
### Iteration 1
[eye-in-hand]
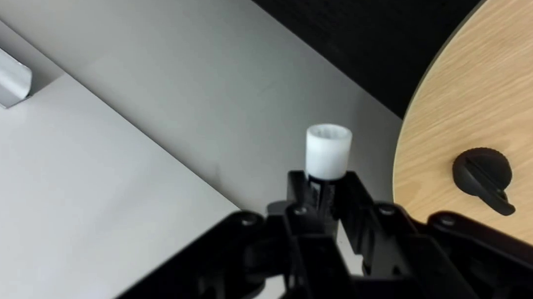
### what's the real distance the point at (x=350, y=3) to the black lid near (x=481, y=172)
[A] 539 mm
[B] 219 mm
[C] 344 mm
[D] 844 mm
[D] 844 mm

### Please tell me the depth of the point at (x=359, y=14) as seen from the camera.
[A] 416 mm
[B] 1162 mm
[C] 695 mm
[B] 1162 mm

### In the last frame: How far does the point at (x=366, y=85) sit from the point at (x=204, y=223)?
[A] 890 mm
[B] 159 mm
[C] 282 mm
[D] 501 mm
[A] 890 mm

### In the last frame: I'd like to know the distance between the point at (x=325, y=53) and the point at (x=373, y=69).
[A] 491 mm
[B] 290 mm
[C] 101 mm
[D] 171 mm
[D] 171 mm


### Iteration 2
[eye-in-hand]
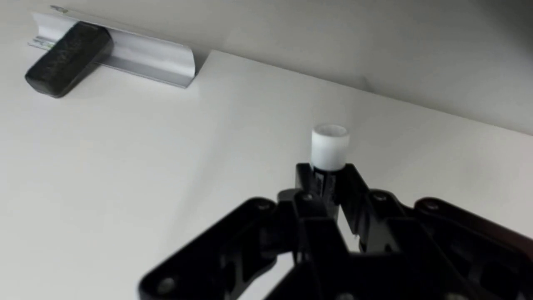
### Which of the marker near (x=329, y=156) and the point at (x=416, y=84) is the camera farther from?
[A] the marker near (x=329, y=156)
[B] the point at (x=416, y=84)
[B] the point at (x=416, y=84)

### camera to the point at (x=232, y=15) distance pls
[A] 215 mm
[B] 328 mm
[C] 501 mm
[C] 501 mm

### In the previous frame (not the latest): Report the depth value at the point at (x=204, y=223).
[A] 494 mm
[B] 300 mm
[A] 494 mm

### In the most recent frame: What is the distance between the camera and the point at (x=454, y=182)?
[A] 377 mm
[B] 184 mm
[A] 377 mm

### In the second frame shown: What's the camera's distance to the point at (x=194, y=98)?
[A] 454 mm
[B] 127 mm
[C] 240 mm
[A] 454 mm

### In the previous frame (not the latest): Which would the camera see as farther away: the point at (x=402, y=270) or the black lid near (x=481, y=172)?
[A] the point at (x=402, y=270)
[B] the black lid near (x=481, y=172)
[B] the black lid near (x=481, y=172)

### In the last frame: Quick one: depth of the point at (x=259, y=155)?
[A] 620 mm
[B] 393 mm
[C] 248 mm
[B] 393 mm

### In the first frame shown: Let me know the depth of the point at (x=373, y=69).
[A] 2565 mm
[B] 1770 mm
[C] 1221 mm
[C] 1221 mm

